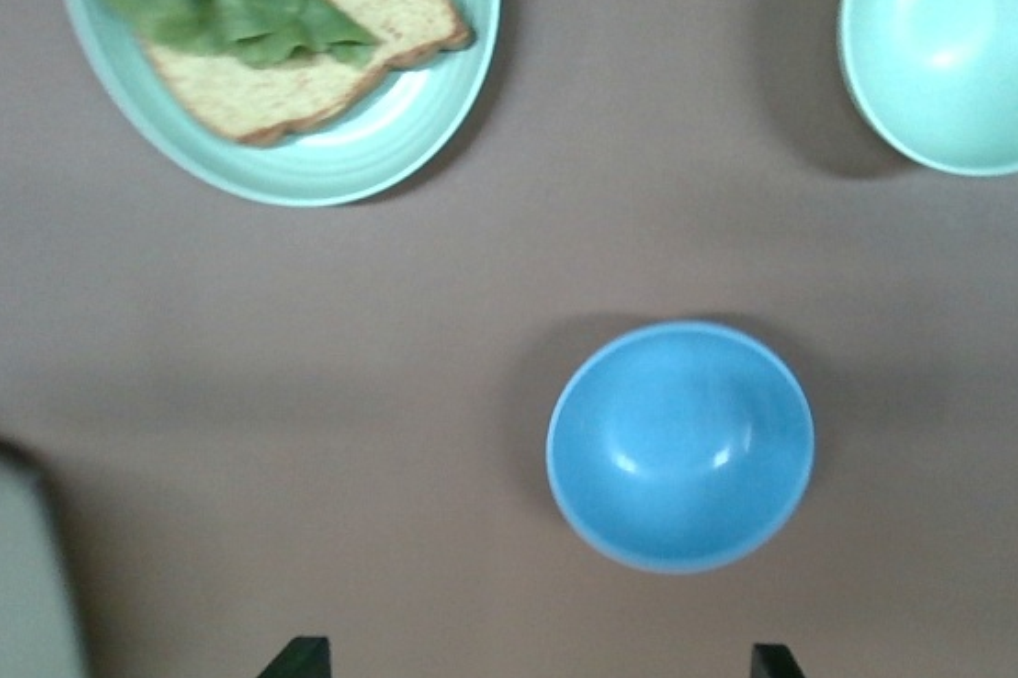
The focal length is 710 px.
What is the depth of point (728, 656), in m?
0.47
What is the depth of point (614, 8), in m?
0.35
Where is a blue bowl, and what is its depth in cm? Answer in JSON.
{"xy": [680, 432], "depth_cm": 40.0}
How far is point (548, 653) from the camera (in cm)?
47.0
